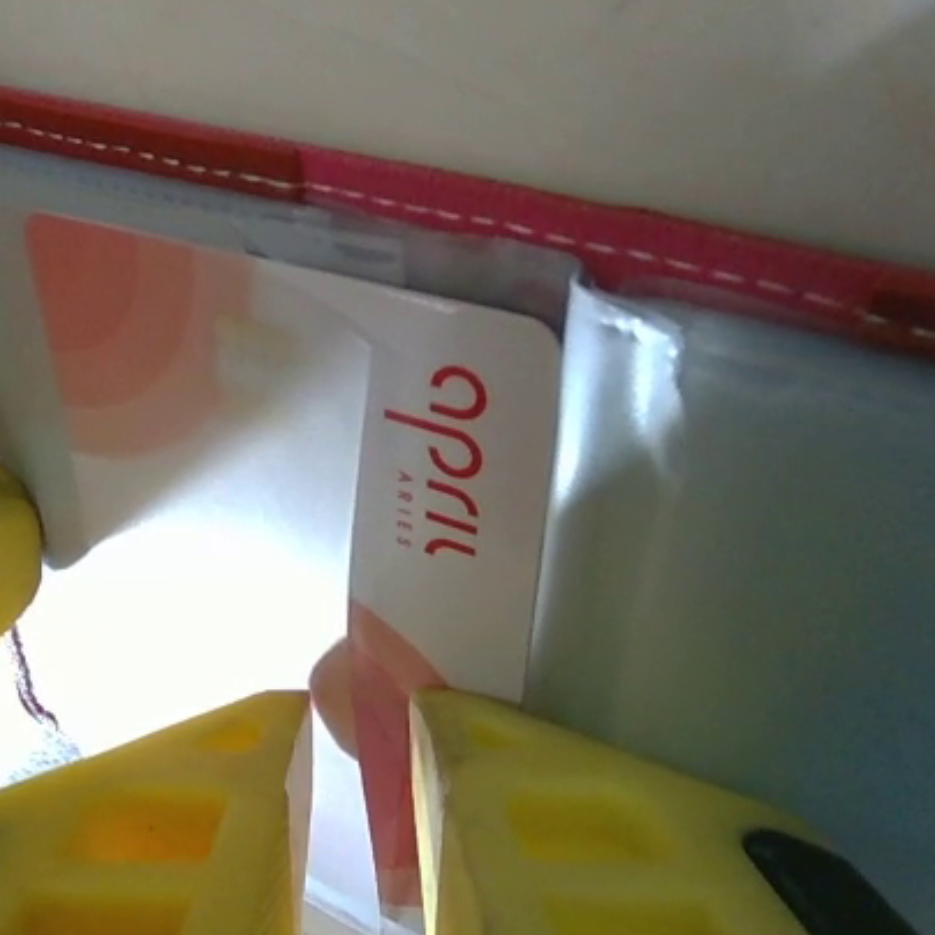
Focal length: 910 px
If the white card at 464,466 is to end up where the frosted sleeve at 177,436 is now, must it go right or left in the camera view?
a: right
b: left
b: left
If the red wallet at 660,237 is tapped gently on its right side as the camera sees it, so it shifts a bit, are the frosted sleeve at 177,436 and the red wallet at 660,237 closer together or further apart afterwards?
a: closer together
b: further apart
a: closer together
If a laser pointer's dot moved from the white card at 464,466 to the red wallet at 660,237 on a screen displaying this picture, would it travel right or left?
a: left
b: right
b: right
